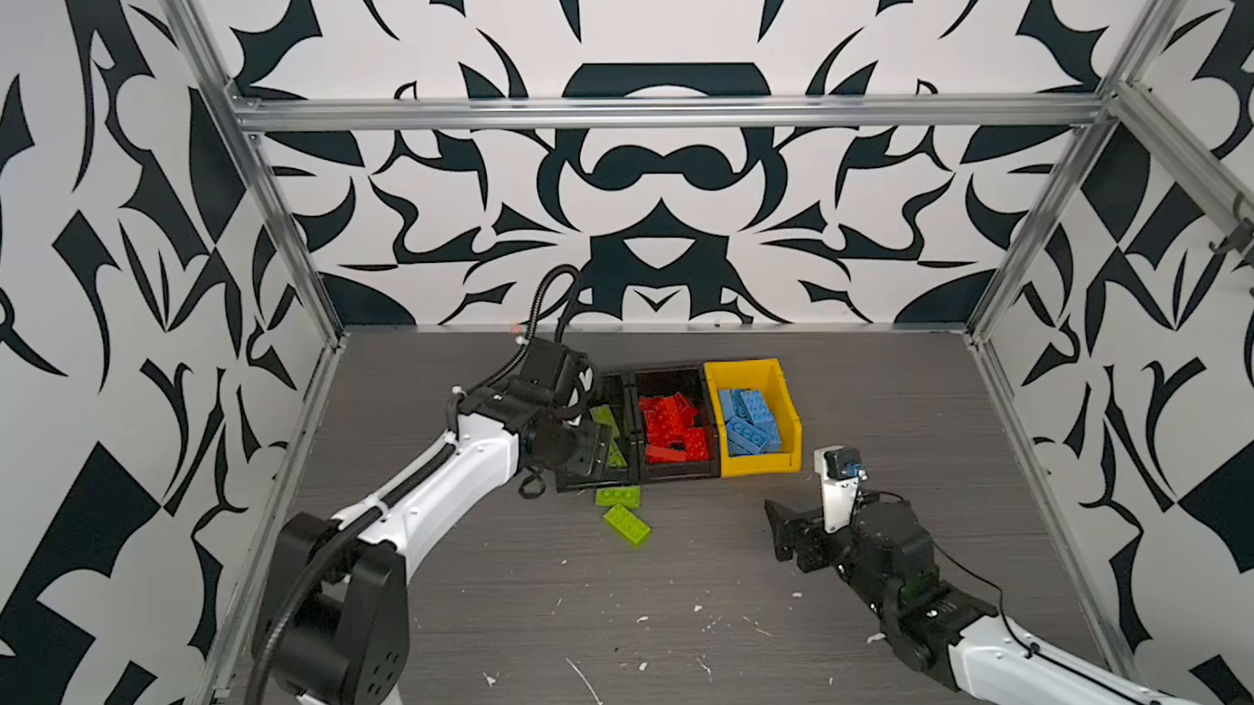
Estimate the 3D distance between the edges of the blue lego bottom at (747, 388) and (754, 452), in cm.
11.5
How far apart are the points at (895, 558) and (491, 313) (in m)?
0.85
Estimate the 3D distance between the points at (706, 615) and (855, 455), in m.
0.31
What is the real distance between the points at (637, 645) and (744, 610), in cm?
15.4
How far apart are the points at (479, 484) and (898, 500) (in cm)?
40.6
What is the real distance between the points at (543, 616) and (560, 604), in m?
0.03
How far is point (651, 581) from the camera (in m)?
0.94
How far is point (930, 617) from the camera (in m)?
0.64
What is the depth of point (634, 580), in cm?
94.0
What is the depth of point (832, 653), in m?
0.87
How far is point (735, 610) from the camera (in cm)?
91.7
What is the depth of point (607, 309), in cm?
127.7
